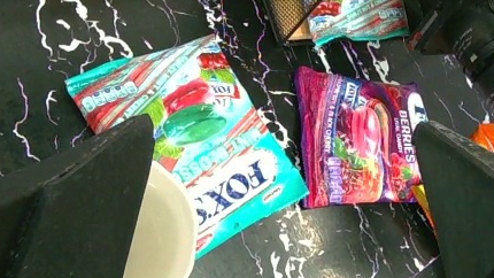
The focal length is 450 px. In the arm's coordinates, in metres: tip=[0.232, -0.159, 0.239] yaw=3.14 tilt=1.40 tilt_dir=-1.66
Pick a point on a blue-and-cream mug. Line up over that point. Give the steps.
Blue-and-cream mug: pixel (153, 252)
Where the gripper would land: (189, 204)
Error right in the picture ≈ -0.015 m
Error up in the picture ≈ -0.025 m
Picture right, in the arm's axes = (cos(yaw), sin(yaw)) = (cos(3.14), sin(3.14)) = (-1.000, 0.002)
Picture up, in the arm's axes = (-sin(yaw), cos(yaw)) = (-0.002, -1.000)
Move = error right · picture right + error up · picture up = -0.015 · (-1.000, 0.002) + (-0.025) · (-0.002, -1.000) = (0.015, 0.025) m
New position = tip + move = (0.232, -0.159) + (0.015, 0.025) = (0.247, -0.134) m
Distance to move = √(0.015² + 0.025²) = 0.029 m
Lined up to begin with (within 0.02 m)? 0.029 ≥ 0.02, so no
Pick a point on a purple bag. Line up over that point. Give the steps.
Purple bag: pixel (360, 152)
Where the gripper would land: (189, 204)
Error right in the picture ≈ 0.175 m
Error up in the picture ≈ 0.085 m
Picture right, in the arm's axes = (cos(yaw), sin(yaw)) = (cos(3.14), sin(3.14)) = (-1.000, 0.002)
Picture up, in the arm's axes = (-sin(yaw), cos(yaw)) = (-0.002, -1.000)
Move = error right · picture right + error up · picture up = 0.175 · (-1.000, 0.002) + 0.085 · (-0.002, -1.000) = (-0.175, -0.085) m
New position = tip + move = (0.232, -0.159) + (-0.175, -0.085) = (0.057, -0.244) m
Distance to move = √((-0.175)² + (-0.085)²) = 0.195 m
Lined up to begin with (within 0.02 m)? 0.195 ≥ 0.02, so no
